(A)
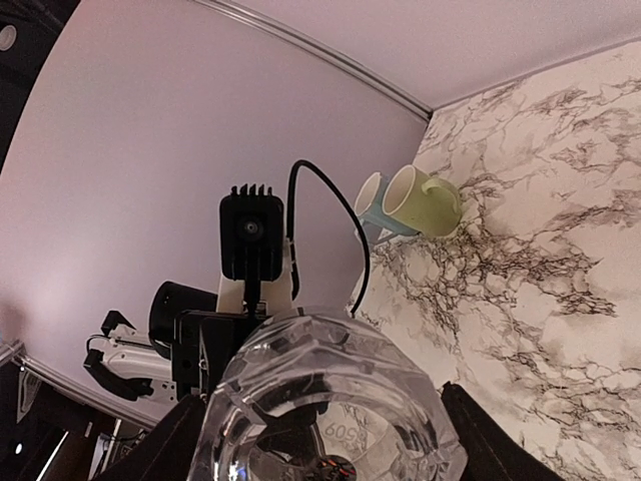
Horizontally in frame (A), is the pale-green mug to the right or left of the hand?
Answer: Right.
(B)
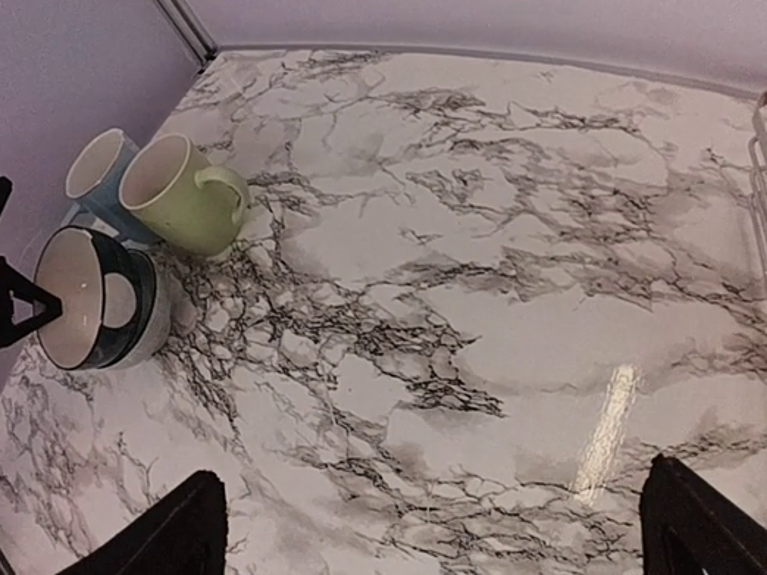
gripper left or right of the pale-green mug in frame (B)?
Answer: Right.
